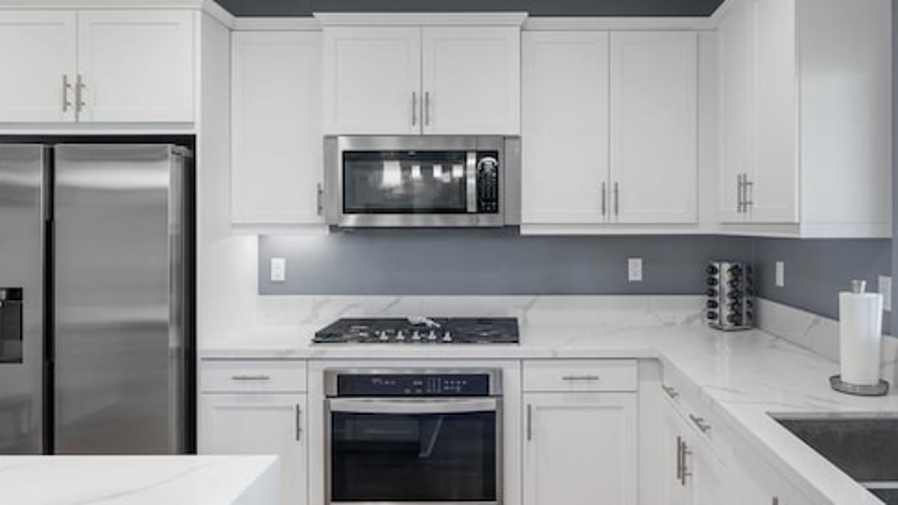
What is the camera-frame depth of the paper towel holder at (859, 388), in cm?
252.9
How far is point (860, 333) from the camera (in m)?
2.529
